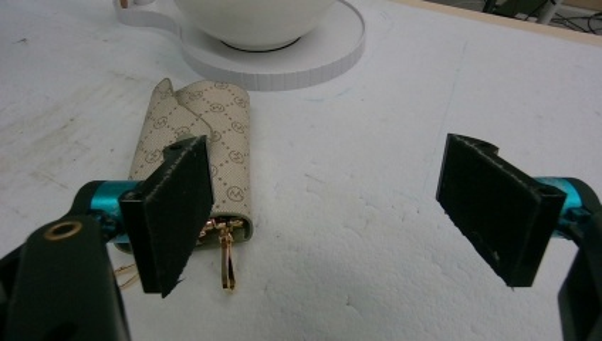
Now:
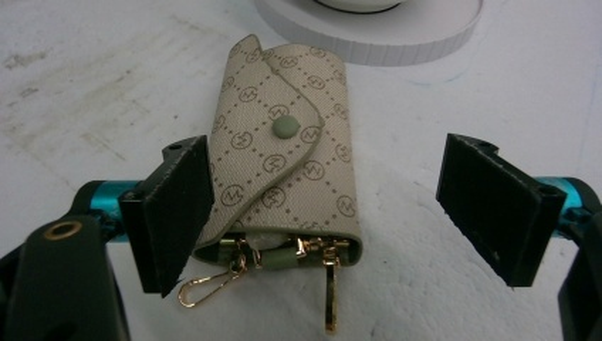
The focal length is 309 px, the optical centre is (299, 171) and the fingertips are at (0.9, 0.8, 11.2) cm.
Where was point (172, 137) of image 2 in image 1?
[109, 165]
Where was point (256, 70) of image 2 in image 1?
[167, 104]
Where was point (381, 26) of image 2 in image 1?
[282, 59]
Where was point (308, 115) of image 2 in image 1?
[203, 131]
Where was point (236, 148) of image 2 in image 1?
[149, 162]
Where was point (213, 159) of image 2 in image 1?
[133, 173]
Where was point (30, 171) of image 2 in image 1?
out of view
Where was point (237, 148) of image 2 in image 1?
[150, 162]
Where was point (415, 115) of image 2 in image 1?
[309, 124]
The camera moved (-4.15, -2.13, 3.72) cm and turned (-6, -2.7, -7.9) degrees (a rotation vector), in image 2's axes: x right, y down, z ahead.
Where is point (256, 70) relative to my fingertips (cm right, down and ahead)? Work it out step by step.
Match in image 1: (167, 104)
Lens distortion: small
With the camera's turn undone = (167, 104) rotated by (6, 2.7, 7.9) degrees = (193, 54)
Parallax in x = 193 - 256 = -63 px
Pixels from centre = 193 - 299 = -106 px
Depth = (focal length * move right - pixels from centre * move ahead) / parallax = (309 * (-4.15) - (-106) * 3.72) / (-63) = (-1282.35 - (-394.32)) / (-63) = -888.03 / (-63) = 14.1 cm
Right of the camera = (x - centre x) * depth / focal length = (256 - 299) * 14.1 / 309 = -2.0 cm
Down from the camera = (y - centre y) * depth / focal length = (70 - 171) * 14.1 / 309 = -4.6 cm
From the fingertips = (right, down, depth) - fingertips = (-2.0, -4.6, 14.1) - (0.9, 0.8, 11.2) = (-2.9, -5.4, 2.9) cm
Would closing now pinch that exact spot? no
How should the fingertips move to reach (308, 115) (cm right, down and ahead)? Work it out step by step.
Match in image 1: (203, 131)
Lens distortion: small
With the camera's turn undone = (203, 131) rotated by (6, 2.7, 7.9) degrees = (226, 86)
Parallax in x = 226 - 308 = -82 px
Pixels from centre = 226 - 299 = -73 px
Depth = (focal length * move right - pixels from centre * move ahead) / parallax = (309 * (-4.15) - (-73) * 3.72) / (-82) = (-1282.35 - (-271.56)) / (-82) = -1010.79 / (-82) = 12.3 cm
Right of the camera = (x - centre x) * depth / focal length = (308 - 299) * 12.3 / 309 = 0.4 cm
Down from the camera = (y - centre y) * depth / focal length = (115 - 171) * 12.3 / 309 = -2.2 cm
From the fingertips = (right, down, depth) - fingertips = (0.4, -2.2, 12.3) - (0.9, 0.8, 11.2) = (-0.5, -3.0, 1.1) cm
Would closing now pinch that exact spot? no
